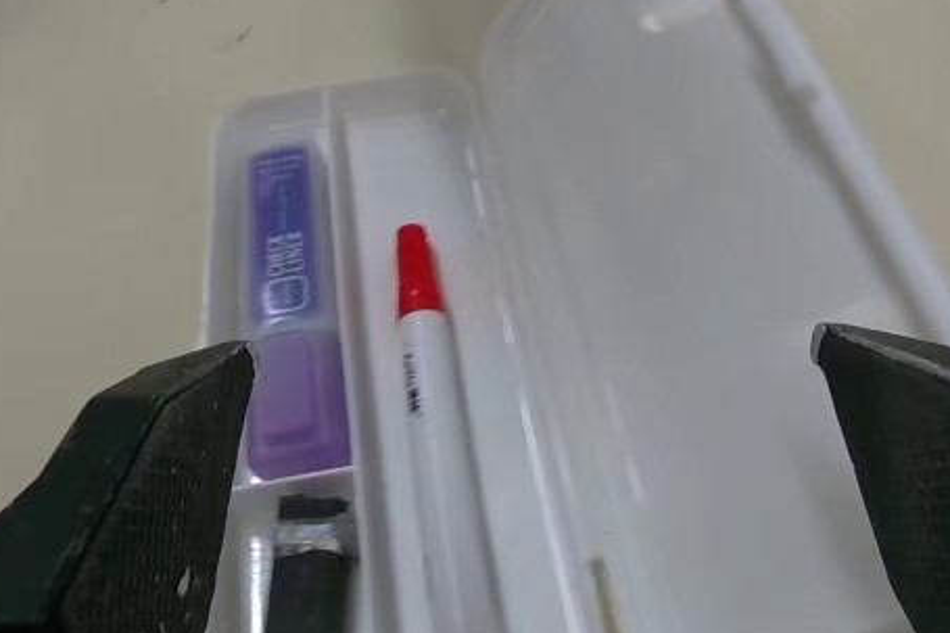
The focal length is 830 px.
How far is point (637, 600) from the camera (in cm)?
17.9
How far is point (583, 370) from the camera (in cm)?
21.1
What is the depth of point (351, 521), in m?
0.199
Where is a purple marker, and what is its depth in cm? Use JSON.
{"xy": [287, 318], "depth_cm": 22.2}
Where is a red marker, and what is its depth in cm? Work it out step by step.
Pixel: (433, 487)
Endpoints: (416, 476), (472, 469)
Span in the image = sqrt((472 - 416)^2 + (476 - 469)^2) = 56 px
Physical span: about 1.4 cm
Distance = focal length * physical span / span in the image = 830 * 1.4 / 56 = 20.8 cm
